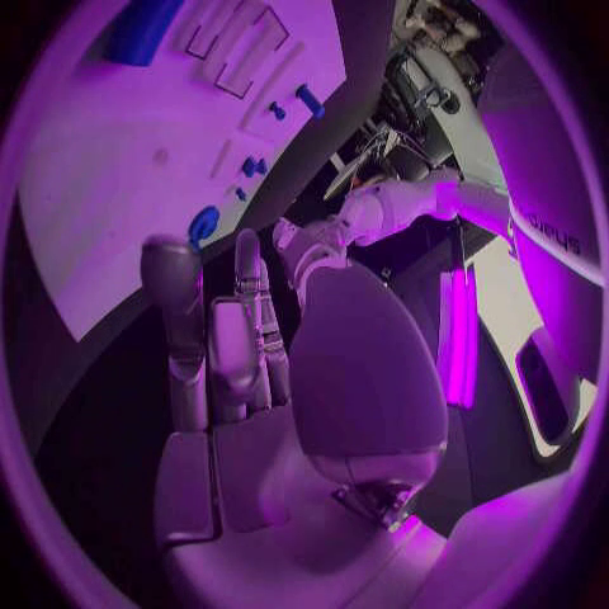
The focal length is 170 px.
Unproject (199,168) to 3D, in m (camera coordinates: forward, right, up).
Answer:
(0.162, -0.123, 0.134)

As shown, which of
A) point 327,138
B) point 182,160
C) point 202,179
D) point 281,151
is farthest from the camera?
point 327,138

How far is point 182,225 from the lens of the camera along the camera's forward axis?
0.689ft

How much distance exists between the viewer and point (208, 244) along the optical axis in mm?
342

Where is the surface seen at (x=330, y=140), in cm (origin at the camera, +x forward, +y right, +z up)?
(42.5, 9.4, 40.4)

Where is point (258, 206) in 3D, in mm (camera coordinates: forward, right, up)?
(430, -115, 216)

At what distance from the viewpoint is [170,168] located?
4.84 inches

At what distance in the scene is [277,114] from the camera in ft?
0.523

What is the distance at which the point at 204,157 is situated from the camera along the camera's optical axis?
15.6 centimetres

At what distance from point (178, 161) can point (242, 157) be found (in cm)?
10.9

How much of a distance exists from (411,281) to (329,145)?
7.439 feet

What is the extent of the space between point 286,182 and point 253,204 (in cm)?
13.3

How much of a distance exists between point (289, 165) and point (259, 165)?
0.162 metres

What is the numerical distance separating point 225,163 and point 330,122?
0.983ft

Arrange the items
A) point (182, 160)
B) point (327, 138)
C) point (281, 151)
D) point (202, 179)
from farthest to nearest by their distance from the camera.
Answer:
1. point (327, 138)
2. point (281, 151)
3. point (202, 179)
4. point (182, 160)

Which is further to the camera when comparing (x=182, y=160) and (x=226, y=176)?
(x=226, y=176)

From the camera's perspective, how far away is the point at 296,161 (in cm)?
38.8

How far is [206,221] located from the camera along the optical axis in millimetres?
244

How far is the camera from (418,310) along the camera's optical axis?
6.321ft

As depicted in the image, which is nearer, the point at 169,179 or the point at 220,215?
the point at 169,179

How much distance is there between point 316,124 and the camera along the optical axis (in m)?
0.292

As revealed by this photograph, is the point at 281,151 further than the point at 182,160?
Yes

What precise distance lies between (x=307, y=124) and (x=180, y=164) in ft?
0.849
